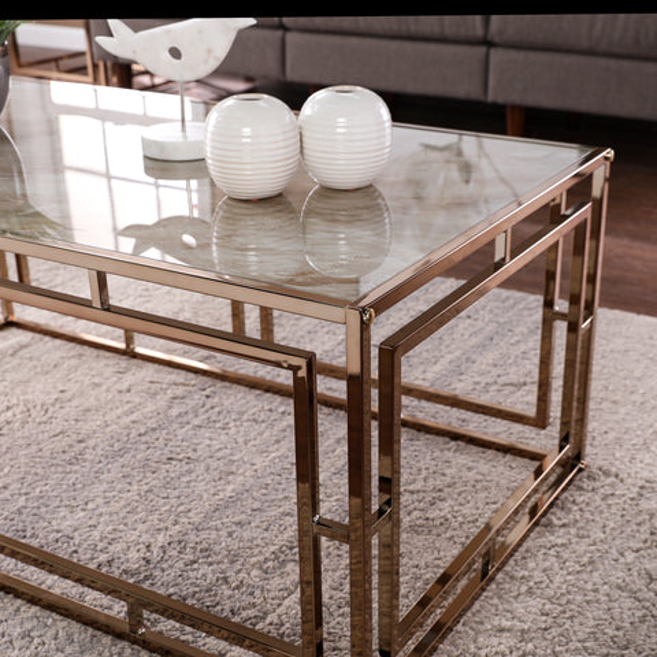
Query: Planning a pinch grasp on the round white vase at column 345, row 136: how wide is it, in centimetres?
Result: 12.1cm
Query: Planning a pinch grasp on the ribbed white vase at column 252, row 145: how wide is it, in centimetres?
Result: 12.2cm
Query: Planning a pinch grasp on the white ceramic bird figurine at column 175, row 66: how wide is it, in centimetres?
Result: 21.2cm
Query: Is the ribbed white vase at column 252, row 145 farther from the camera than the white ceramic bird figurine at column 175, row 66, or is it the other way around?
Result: the white ceramic bird figurine
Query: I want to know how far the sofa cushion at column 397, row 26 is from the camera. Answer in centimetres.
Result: 374.1cm
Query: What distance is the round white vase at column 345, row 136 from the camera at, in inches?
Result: 68.9in
